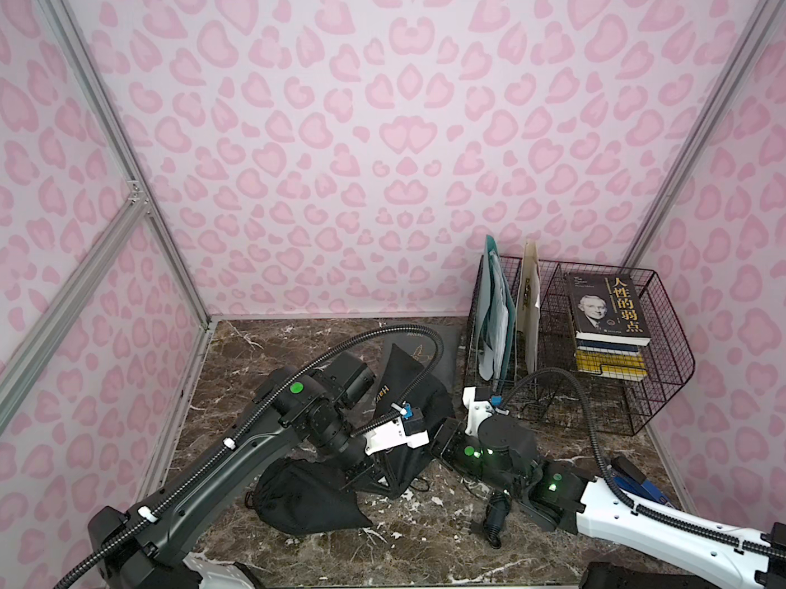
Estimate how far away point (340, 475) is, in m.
0.596
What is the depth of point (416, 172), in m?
0.957
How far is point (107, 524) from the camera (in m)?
0.411
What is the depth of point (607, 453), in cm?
95.6
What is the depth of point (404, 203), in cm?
100.8
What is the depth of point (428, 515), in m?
0.870
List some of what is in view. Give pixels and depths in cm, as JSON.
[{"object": "dark green hair dryer", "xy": [498, 504], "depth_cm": 84.8}, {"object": "black wire file rack", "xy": [575, 330], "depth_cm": 89.3}, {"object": "yellow striped book", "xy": [621, 359], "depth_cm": 97.5}, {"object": "black portrait book", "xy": [606, 306], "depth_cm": 94.1}, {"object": "green file folder", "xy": [498, 346], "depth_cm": 92.0}]
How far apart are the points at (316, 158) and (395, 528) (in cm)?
81.4
